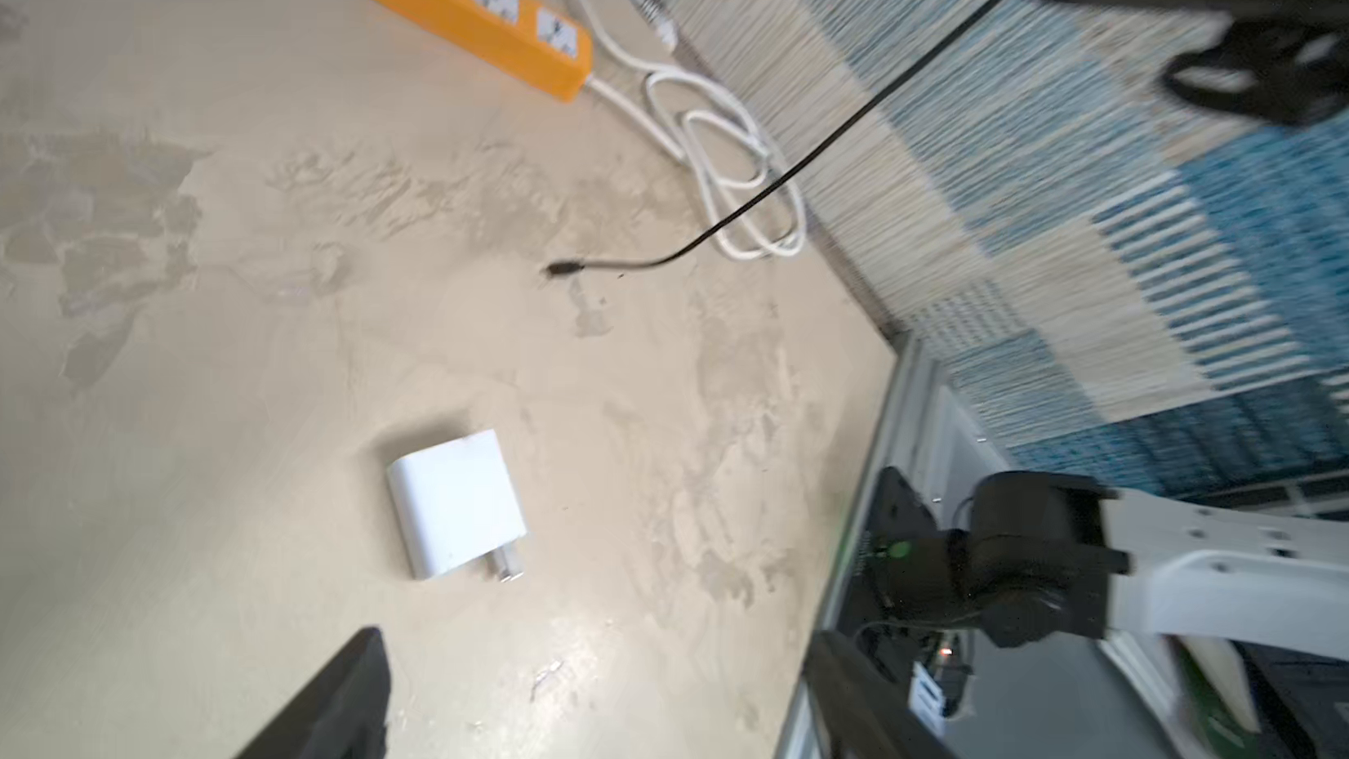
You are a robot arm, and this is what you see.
closer to camera: the white charger block or the orange power strip? Tell me briefly. The white charger block is closer.
How wide should I open the fingers to get around the white charger block? Tell me briefly. The white charger block: about 5.5 cm.
